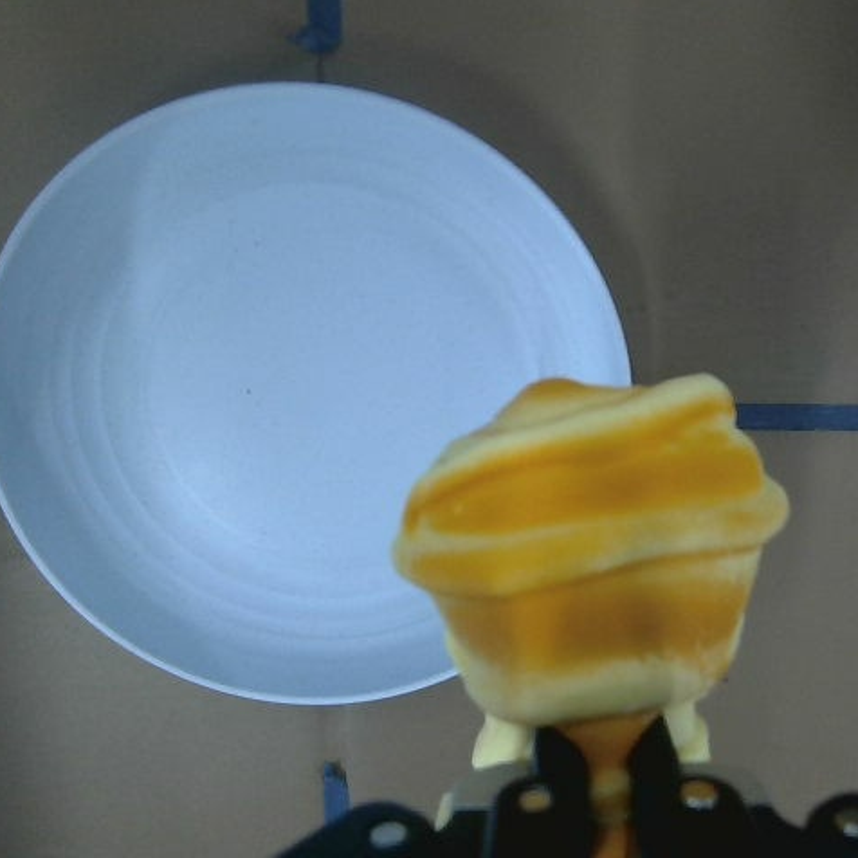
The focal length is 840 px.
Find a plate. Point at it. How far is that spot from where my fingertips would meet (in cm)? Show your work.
Where the fingertips would meet: pixel (591, 727), depth ≈ 16.0 cm
Plate: pixel (283, 285), depth ≈ 27.1 cm
Forward = object depth - fingertip depth = 27.1 - 16.0 = 11.1 cm
Right of the fingertips ≈ -9.1 cm
Down from the fingertips ≈ -10.3 cm
Straight-line distance = √(forward² + right² + down²) = √(11.1² + (-9.1)² + (-10.3)²) = 17.7 cm
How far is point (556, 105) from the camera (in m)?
0.27
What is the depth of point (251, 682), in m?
0.29
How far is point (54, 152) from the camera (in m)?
0.26
